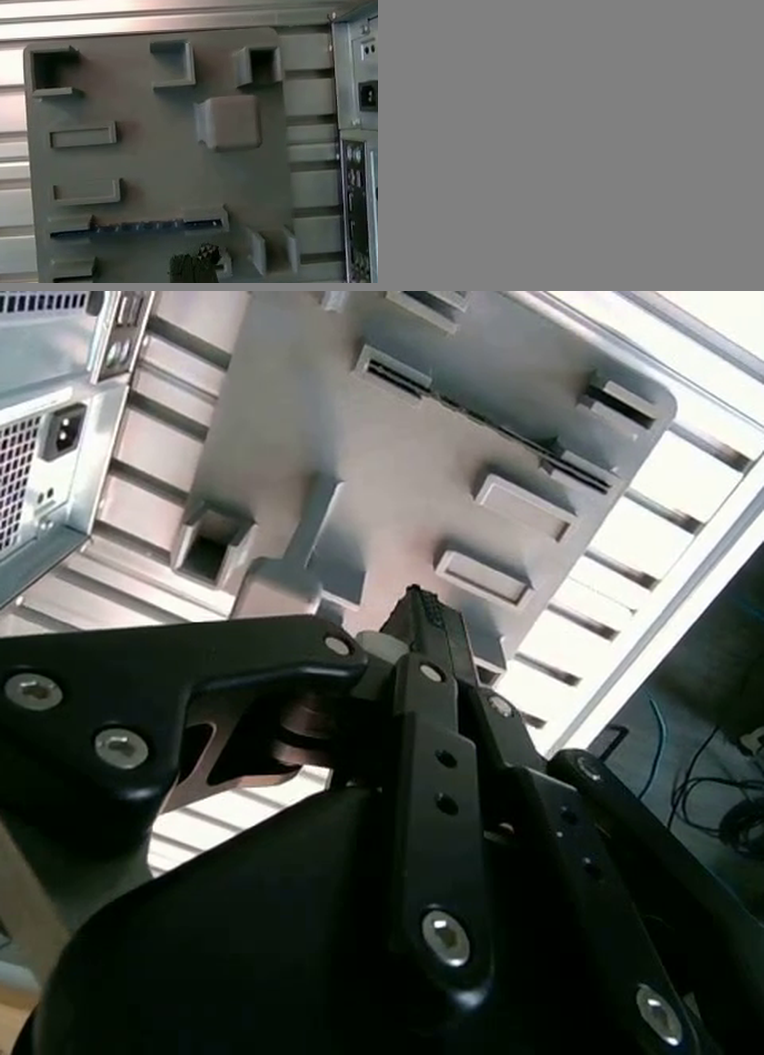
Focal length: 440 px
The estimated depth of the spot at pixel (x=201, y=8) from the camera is 375 millimeters.
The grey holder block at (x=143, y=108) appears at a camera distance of 369 millimeters.
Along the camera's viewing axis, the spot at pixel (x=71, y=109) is 365 millimeters out.
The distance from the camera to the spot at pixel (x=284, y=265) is 355 millimeters.
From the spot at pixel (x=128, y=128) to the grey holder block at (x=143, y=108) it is 21 millimeters.
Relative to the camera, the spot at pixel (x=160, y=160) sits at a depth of 372 millimeters.
